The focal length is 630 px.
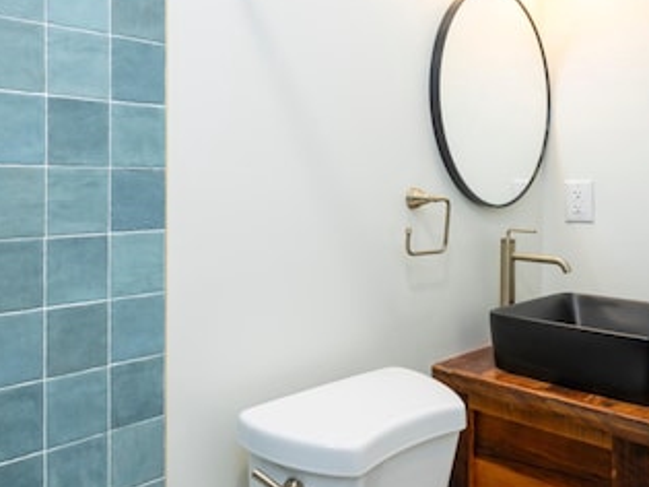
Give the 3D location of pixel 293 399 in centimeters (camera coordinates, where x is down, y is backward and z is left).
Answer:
(27, -116, 6)

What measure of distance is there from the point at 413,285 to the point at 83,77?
95 cm

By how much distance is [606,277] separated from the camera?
1912mm

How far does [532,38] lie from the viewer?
1871mm

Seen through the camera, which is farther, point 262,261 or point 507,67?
point 507,67

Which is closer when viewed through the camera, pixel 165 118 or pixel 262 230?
pixel 165 118

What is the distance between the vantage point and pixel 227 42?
1090 mm

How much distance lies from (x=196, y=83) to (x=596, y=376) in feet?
3.25

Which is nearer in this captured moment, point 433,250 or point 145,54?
point 145,54

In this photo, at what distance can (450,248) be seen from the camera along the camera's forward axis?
65.8 inches

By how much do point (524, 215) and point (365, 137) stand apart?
2.43 feet

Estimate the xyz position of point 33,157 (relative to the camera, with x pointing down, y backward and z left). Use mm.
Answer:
(-121, -844, 414)

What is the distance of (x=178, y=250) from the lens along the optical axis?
3.44 feet

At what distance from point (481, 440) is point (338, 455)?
24.4 inches

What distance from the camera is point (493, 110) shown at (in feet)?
5.67

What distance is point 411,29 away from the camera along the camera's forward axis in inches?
58.6

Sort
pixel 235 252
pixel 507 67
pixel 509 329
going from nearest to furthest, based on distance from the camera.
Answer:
1. pixel 235 252
2. pixel 509 329
3. pixel 507 67

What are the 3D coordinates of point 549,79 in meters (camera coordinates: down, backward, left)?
(-0.50, -1.94, -0.67)

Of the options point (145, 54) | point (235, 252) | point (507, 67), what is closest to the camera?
point (145, 54)

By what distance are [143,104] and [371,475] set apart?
698 mm

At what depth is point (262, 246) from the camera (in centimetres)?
119

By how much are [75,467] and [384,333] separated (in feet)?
2.49

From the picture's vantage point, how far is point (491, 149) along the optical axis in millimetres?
1732
